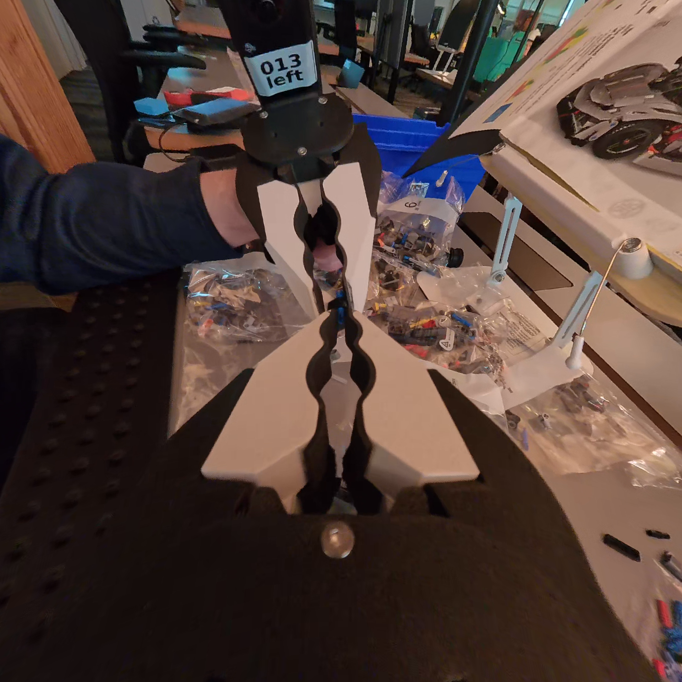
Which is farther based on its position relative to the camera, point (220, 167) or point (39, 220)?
point (220, 167)

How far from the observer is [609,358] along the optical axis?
0.384m

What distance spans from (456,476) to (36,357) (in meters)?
0.501

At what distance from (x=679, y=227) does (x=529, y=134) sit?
0.173 meters

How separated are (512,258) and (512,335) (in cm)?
24.0

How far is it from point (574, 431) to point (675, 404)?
18.0 centimetres

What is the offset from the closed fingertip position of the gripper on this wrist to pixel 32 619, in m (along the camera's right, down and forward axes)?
(-0.171, 0.169, 0.006)

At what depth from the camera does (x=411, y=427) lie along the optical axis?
0.244ft

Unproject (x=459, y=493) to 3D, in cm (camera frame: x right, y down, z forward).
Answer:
(2.5, 3.2, 6.0)

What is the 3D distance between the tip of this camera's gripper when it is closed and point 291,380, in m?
0.071

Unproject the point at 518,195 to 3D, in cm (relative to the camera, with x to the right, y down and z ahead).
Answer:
(18.9, -15.5, 30.6)

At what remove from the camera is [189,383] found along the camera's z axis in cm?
27.8

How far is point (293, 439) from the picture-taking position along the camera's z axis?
71 millimetres

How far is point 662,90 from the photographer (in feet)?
0.756

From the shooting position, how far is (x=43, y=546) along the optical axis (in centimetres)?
17.8

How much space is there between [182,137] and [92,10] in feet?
2.843

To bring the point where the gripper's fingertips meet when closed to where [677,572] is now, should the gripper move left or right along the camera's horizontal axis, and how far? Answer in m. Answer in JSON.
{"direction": "right", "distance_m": 0.268}

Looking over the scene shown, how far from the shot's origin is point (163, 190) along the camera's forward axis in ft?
0.935

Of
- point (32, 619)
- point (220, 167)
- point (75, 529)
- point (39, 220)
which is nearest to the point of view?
point (32, 619)

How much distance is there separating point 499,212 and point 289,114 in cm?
61.6

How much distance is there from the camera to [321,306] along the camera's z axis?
161 millimetres

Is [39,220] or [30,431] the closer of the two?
[30,431]

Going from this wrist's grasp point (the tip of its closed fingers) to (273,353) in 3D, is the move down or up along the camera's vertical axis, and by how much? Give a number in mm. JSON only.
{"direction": "down", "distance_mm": 19}

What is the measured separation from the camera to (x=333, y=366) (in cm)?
31.7

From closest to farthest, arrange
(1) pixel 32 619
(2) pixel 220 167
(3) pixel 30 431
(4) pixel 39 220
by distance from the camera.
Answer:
(1) pixel 32 619 < (3) pixel 30 431 < (4) pixel 39 220 < (2) pixel 220 167

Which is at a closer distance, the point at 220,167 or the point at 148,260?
the point at 148,260

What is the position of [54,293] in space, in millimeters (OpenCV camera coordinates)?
(-321, -53, 320)
